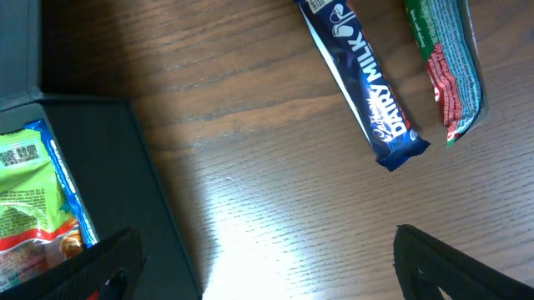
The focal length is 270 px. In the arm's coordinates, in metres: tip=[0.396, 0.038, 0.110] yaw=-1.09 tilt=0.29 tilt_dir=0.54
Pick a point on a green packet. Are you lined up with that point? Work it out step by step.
Green packet: at (438, 17)
Where the gripper would land: (267, 170)
Offset right in the image ~ 0.106 m
Offset up in the image ~ 0.107 m
Image right, in the arm's axes = (cos(yaw), sin(yaw)) = (cos(-1.09), sin(-1.09)) = (0.462, -0.887)
Image up, in the arm's axes = (-sin(yaw), cos(yaw)) = (0.887, 0.462)
Move = offset right * image right + offset up * image up = 0.106 * (0.462, -0.887) + 0.107 * (0.887, 0.462) = (0.144, -0.045) m
Target = tip + move = (0.396, 0.038) + (0.144, -0.045) = (0.540, -0.007) m
Distance to move = sqrt(0.144**2 + (-0.045)**2) = 0.151 m
Lined up (within 0.02 m)? 0.151 >= 0.02, so no
